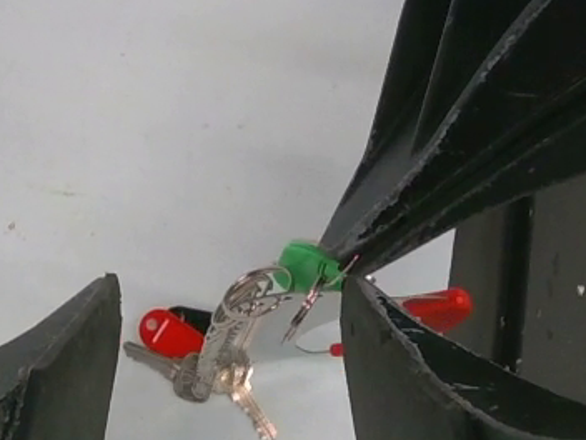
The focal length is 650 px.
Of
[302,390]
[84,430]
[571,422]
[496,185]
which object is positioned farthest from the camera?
[302,390]

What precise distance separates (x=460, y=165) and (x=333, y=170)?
0.248 metres

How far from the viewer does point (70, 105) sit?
0.383m

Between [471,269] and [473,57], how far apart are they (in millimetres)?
258

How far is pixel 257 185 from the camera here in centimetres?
37.9

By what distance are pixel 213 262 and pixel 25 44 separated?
185 mm

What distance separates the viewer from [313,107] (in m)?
0.399

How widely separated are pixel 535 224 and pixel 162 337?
22.1cm

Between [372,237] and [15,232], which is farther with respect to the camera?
[15,232]

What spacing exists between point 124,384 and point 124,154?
0.434ft

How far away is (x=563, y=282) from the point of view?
37.6 cm

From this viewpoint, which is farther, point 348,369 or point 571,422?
point 348,369

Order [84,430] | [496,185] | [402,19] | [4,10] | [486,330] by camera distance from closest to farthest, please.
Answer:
[84,430]
[496,185]
[402,19]
[486,330]
[4,10]

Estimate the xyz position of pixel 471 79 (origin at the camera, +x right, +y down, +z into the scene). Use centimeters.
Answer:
(3.7, -2.9, 13.7)

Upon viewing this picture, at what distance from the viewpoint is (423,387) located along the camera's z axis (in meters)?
0.087

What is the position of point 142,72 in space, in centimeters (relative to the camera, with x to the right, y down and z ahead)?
(-9.3, -9.1, 39.5)

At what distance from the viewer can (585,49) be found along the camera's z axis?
117mm

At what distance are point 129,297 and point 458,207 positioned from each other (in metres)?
0.246

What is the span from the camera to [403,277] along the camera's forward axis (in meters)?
0.370

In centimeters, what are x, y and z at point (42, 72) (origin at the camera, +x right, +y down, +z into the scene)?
(-15.5, -9.1, 38.8)

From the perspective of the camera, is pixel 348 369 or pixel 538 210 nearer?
pixel 348 369

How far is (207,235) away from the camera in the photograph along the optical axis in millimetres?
367

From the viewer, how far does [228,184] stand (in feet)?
1.239
